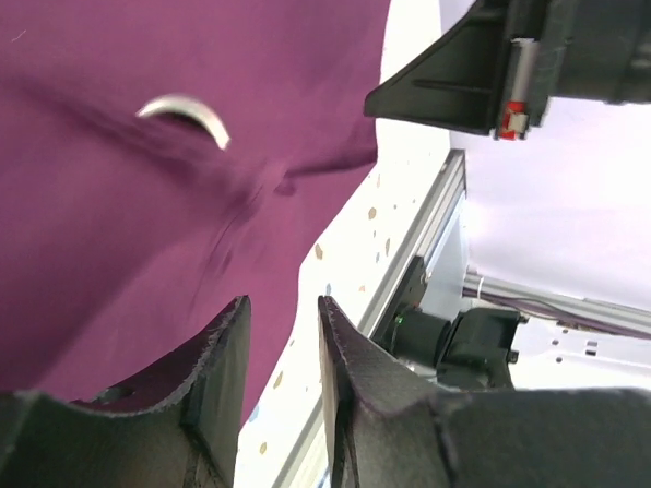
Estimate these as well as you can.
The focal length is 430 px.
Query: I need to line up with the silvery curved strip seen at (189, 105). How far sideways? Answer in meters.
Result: 0.053 to the left
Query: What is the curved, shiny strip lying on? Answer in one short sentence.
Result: It is lying on a wrinkled cloth.
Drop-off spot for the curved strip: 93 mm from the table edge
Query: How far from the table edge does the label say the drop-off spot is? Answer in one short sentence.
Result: The label says the drop-off spot is 93 mm from the table edge.
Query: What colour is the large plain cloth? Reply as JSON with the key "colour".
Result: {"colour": "maroon"}
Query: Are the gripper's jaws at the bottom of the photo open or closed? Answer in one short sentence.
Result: The gripper is open, with a gap between its jaws.
